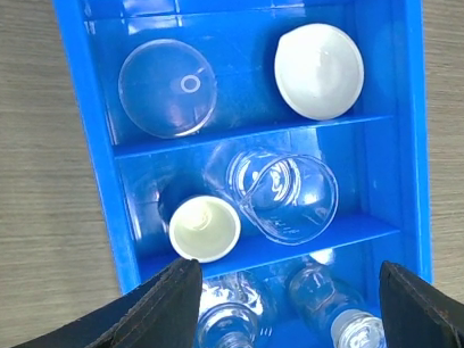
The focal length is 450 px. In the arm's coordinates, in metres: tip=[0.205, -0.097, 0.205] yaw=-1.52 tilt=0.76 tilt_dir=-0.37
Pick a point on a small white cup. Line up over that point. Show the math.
Small white cup: at (205, 228)
Going straight down, the gripper lands at: (206, 195)
Error right in the image ≈ -0.002 m
Error up in the image ≈ -0.021 m
Image right, in the arm's axes = (cos(yaw), sin(yaw)) = (cos(-1.52), sin(-1.52)) = (0.051, -0.999)
Image up, in the arm's axes = (-sin(yaw), cos(yaw)) = (0.999, 0.051)
Move = error right × image right + error up × image up = -0.002 × (0.051, -0.999) + (-0.021) × (0.999, 0.051) = (-0.021, 0.001) m
New position = tip + move = (0.205, -0.097) + (-0.021, 0.001) = (0.184, -0.096) m
Distance to move = √((-0.021)² + 0.001²) = 0.021 m
Lined up before moving (within 0.02 m)? 0.021 ≥ 0.02, so no
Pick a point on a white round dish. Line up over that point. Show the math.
White round dish: at (319, 72)
Going straight down, the gripper lands at: (206, 195)
Error right in the image ≈ 0.084 m
Error up in the image ≈ 0.081 m
Image right, in the arm's axes = (cos(yaw), sin(yaw)) = (cos(-1.52), sin(-1.52)) = (0.051, -0.999)
Image up, in the arm's axes = (-sin(yaw), cos(yaw)) = (0.999, 0.051)
Move = error right × image right + error up × image up = 0.084 × (0.051, -0.999) + 0.081 × (0.999, 0.051) = (0.085, -0.080) m
New position = tip + move = (0.205, -0.097) + (0.085, -0.080) = (0.290, -0.177) m
Distance to move = √(0.085² + (-0.080)²) = 0.117 m
Lined up before moving (within 0.02 m)? 0.117 ≥ 0.02, so no
